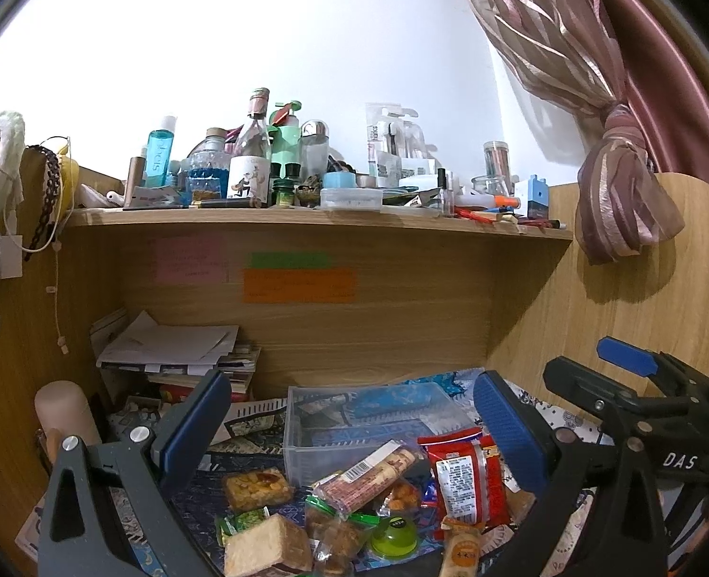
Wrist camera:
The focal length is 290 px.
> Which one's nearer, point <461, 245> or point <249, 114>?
Going with point <249, 114>.
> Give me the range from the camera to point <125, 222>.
Roughly 0.245 metres from the viewpoint.
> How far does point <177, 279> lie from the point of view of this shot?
It's 0.460 metres away.
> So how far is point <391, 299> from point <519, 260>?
Close to 0.270 metres.
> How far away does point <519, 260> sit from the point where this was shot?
The depth is 0.511 metres.
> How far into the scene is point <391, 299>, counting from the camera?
About 0.552 metres from the camera.
